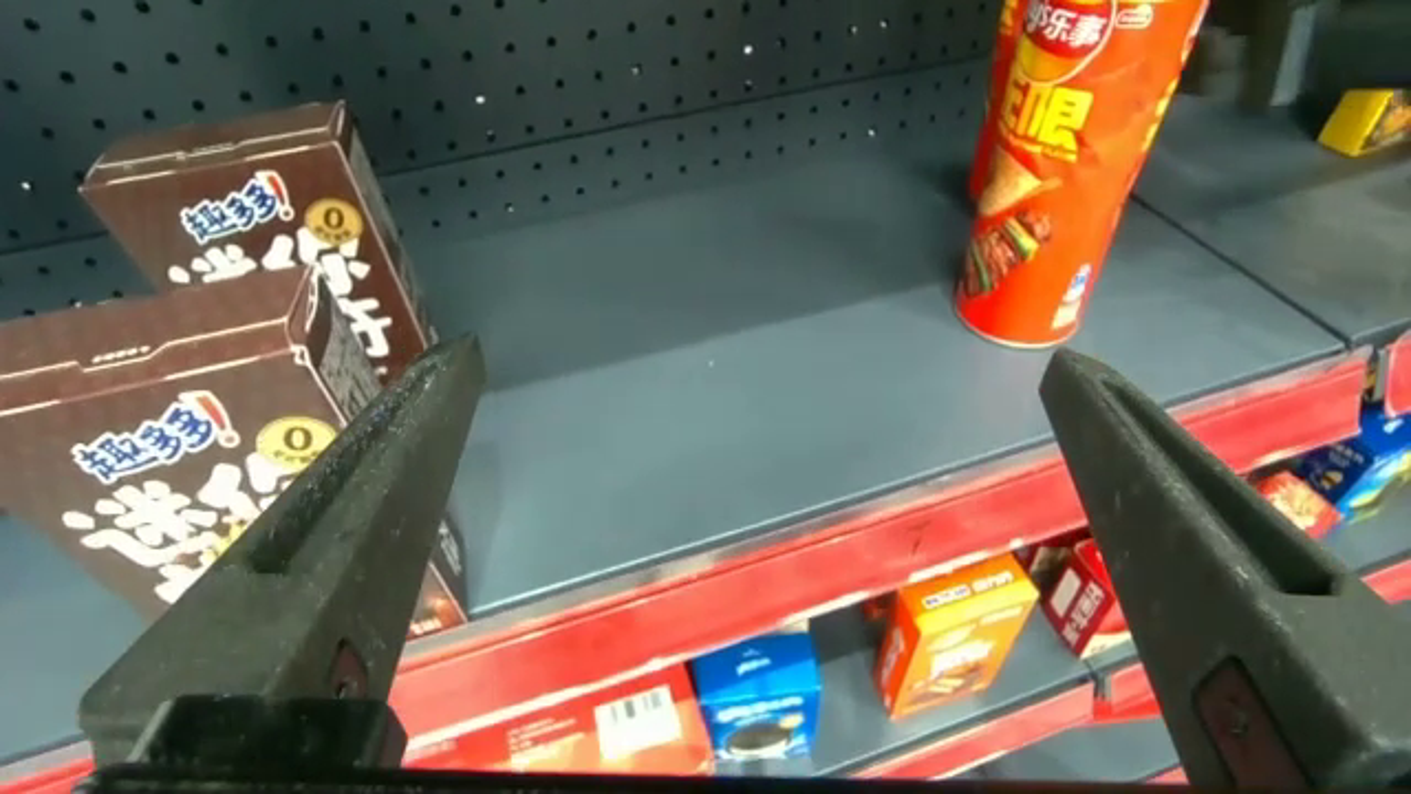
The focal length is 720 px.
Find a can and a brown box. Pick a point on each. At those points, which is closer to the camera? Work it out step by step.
Can: at (1099, 47), depth ≈ 29.2 cm
Brown box: at (184, 393), depth ≈ 18.8 cm
Depths: 18.8 < 29.2
Closer to the camera: brown box
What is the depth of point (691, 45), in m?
0.477
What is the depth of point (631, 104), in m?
0.488
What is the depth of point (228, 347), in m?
0.190
